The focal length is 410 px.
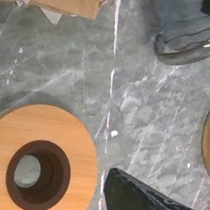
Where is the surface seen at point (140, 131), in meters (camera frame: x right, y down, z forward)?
(0.034, 0.027, 0.438)

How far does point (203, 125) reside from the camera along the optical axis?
1.618 ft

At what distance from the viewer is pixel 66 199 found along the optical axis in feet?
1.164

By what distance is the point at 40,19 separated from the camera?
0.363m

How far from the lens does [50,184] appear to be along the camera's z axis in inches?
13.93

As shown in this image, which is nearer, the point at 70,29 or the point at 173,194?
the point at 70,29

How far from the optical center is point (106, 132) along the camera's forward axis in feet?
1.349

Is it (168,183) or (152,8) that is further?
(168,183)

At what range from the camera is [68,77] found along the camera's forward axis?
0.382 metres

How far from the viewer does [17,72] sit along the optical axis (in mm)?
350

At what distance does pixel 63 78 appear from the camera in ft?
1.242

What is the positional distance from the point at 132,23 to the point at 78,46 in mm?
68

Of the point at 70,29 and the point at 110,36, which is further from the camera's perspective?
the point at 110,36

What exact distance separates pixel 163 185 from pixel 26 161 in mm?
169

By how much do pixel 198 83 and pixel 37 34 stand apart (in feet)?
0.671

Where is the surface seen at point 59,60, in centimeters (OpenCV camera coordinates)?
(-4.2, -4.1, 37.6)

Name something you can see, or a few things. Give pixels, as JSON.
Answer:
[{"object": "flat round wooden ring", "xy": [35, 174]}]

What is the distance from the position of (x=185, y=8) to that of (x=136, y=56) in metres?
0.065
